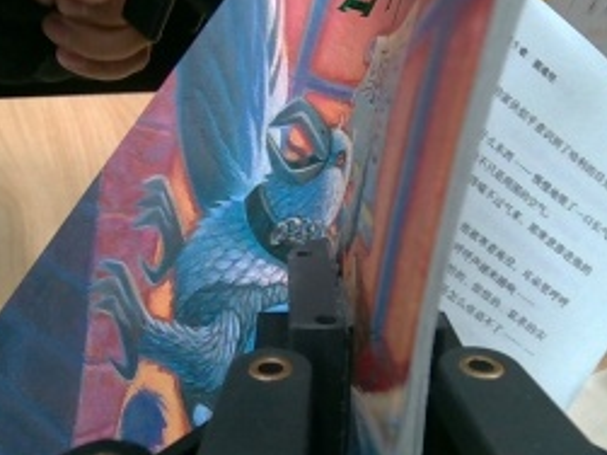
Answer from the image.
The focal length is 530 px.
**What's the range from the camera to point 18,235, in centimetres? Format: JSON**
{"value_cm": 33.6}

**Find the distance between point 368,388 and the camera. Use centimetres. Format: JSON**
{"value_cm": 7.5}

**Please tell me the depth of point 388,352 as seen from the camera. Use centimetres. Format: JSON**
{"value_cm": 6.9}

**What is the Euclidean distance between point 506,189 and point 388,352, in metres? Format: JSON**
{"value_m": 0.111}

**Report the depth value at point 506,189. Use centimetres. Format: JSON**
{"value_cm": 16.3}

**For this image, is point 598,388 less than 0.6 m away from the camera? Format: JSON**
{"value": true}

